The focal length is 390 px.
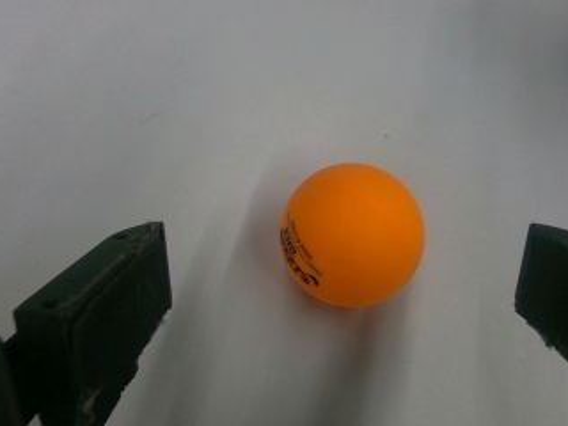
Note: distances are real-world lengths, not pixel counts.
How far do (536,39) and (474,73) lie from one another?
49 millimetres

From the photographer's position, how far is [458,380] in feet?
0.399

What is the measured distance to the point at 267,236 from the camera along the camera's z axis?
0.132m

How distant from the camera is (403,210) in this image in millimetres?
99

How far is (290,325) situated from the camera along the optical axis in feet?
0.401

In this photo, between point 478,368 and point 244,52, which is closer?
point 478,368

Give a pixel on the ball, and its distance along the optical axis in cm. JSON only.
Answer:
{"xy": [354, 235], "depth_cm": 9.5}

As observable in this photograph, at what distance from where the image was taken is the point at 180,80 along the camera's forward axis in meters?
0.152

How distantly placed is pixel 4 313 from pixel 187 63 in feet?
0.347

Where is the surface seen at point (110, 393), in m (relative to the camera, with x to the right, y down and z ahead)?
(-0.030, 0.031, 0.068)

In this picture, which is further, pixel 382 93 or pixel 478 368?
pixel 382 93

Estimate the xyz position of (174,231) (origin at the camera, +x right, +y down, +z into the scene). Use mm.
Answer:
(-36, 6, 130)

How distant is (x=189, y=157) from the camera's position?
14.0 centimetres

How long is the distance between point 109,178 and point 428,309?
0.118 meters

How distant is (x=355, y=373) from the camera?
0.119 meters

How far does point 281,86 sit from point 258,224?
6.1cm

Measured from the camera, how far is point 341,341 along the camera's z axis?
122 mm

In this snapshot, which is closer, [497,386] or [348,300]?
[348,300]
